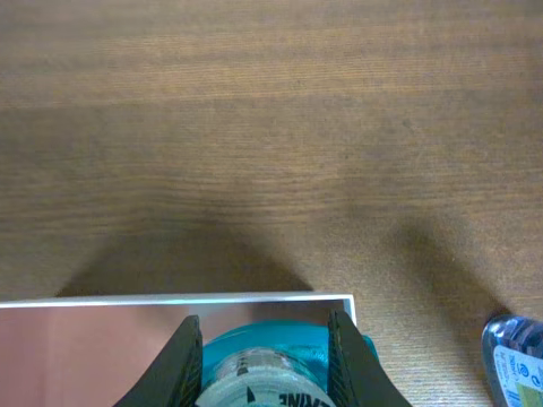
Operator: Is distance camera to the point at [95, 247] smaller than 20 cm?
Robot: No
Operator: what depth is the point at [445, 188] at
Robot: 29.5 cm
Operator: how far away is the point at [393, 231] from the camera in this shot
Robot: 28.4 cm
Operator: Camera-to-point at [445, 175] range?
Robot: 29.7 cm
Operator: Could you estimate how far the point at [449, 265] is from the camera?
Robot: 28.2 cm
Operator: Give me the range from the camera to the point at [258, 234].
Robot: 27.6 cm
